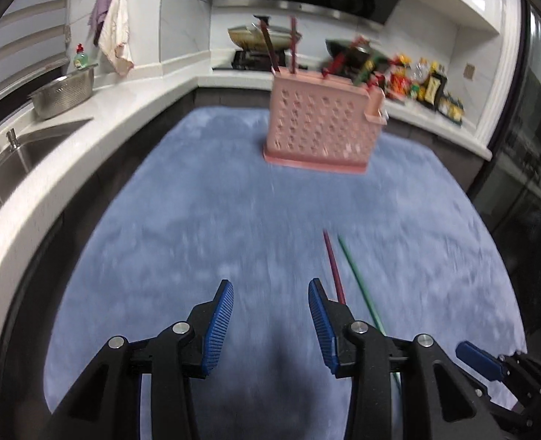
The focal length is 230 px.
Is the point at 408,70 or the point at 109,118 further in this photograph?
the point at 408,70

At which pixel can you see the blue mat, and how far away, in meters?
[203,214], 0.269 meters

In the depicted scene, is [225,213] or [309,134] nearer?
[225,213]

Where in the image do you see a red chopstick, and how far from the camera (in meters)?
[334,266], 0.235 meters

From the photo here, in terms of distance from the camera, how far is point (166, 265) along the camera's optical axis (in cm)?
21.7

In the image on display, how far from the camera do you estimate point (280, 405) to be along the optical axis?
13.8cm

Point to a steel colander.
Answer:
(64, 92)

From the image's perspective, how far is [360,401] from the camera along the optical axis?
0.140 feet

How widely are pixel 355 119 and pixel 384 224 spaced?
0.158 meters

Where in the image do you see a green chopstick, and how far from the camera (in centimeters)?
(358, 281), 22.7 centimeters

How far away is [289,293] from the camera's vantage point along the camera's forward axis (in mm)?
212

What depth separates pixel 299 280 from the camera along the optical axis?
22.2 centimetres

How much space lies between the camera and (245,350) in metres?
0.169

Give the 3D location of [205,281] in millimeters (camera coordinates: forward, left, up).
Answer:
(210, 64, -60)

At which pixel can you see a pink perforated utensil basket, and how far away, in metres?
(321, 125), 0.310 metres

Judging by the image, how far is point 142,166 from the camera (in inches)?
12.92

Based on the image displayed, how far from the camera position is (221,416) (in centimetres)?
12.7

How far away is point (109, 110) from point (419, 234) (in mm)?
643

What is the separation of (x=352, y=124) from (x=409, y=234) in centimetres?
18.1

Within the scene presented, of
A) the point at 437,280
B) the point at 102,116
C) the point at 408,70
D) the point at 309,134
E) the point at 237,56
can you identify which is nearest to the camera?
the point at 437,280

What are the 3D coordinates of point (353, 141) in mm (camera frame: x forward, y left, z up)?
(328, -131, 125)

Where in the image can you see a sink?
[29,151]

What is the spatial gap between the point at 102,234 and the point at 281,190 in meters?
0.251
